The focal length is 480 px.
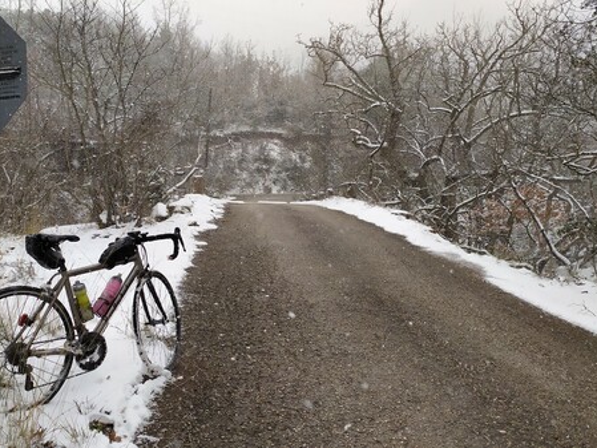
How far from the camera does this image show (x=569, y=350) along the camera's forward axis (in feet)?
15.6

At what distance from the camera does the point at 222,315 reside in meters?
5.11

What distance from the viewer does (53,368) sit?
2971 mm

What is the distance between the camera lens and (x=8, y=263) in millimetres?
5479

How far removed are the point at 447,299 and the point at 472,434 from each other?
10.2ft

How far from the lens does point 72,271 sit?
290 cm

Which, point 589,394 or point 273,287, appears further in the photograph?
point 273,287

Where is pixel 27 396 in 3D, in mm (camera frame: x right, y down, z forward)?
(-1629, 1038, 2863)

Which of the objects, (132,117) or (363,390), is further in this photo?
(132,117)

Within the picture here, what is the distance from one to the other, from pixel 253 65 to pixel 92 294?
5562 centimetres

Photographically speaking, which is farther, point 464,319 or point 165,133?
point 165,133

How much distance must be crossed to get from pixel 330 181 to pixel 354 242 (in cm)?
2460

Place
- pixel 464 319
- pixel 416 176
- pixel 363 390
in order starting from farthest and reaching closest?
pixel 416 176 → pixel 464 319 → pixel 363 390

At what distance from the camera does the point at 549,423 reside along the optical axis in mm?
3416

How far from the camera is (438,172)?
21272mm

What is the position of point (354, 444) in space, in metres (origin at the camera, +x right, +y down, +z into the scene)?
(0.35, 1.37, 3.01)

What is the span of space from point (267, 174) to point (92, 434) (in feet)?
145

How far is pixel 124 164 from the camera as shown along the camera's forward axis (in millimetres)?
9051

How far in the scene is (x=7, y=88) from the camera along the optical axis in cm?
263

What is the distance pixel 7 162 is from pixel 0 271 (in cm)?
763

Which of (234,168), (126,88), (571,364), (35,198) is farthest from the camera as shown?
(234,168)

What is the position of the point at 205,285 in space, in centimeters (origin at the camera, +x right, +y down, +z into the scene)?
(-119, 78, 614)

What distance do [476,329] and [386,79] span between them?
22747 millimetres
